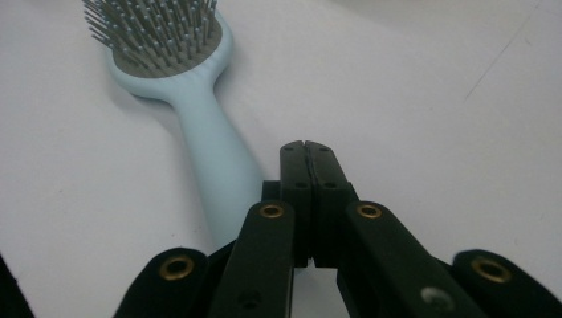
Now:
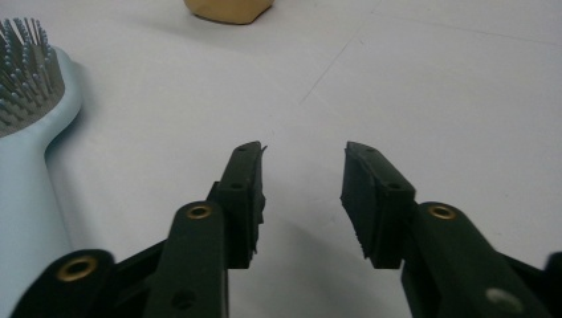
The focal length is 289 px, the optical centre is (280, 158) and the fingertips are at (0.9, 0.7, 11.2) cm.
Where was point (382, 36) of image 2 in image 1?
[552, 39]
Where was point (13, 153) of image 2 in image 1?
[189, 93]
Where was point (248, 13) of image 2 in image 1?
out of view
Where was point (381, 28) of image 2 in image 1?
[550, 29]
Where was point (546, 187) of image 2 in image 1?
out of view
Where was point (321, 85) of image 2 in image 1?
[485, 85]
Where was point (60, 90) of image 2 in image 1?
[220, 35]
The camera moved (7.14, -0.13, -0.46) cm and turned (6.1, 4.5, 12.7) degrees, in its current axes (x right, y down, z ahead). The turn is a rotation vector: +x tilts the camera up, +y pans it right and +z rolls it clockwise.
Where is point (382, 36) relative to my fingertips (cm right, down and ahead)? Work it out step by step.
In image 1: (552, 39)
Lens distortion: small
Corrected for the turn = (552, 39) rotated by (-6.1, -4.5, -12.7) degrees = (476, 32)
Disparity in x = 476 - 382 = 94 px
Pixels from centre = 476 - 280 = 196 px
Depth = (focal length * move right - pixels from centre * move ahead) / disparity = (289 * 7.14 - 196 * (-0.46)) / 94 = (2063.46 - (-90.16)) / 94 = 2153.62 / 94 = 22.9 cm
Right of the camera = (x - centre x) * depth / focal length = (382 - 280) * 22.9 / 289 = 8.1 cm
Down from the camera = (y - centre y) * depth / focal length = (36 - 158) * 22.9 / 289 = -9.7 cm
Offset = (right, down, depth) - fingertips = (8.1, -9.7, 22.9) - (0.9, 0.7, 11.2) = (7.2, -10.4, 11.7) cm
If I closed now, would that point be between the fingertips? no
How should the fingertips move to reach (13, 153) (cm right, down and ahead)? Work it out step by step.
In image 1: (189, 93)
Lens distortion: small
Corrected for the turn = (189, 93) rotated by (-6.1, -4.5, -12.7) degrees = (156, 147)
Disparity in x = 156 - 13 = 143 px
Pixels from centre = 156 - 280 = -124 px
Depth = (focal length * move right - pixels from centre * move ahead) / disparity = (289 * 7.14 - (-124) * (-0.46)) / 143 = (2063.46 - 57.04) / 143 = 2006.42 / 143 = 14.0 cm
Right of the camera = (x - centre x) * depth / focal length = (13 - 280) * 14.0 / 289 = -12.9 cm
Down from the camera = (y - centre y) * depth / focal length = (153 - 158) * 14.0 / 289 = -0.2 cm
Offset = (right, down, depth) - fingertips = (-12.9, -0.2, 14.0) - (0.9, 0.7, 11.2) = (-13.8, -0.9, 2.8) cm
If I closed now, would that point be between the fingertips? no
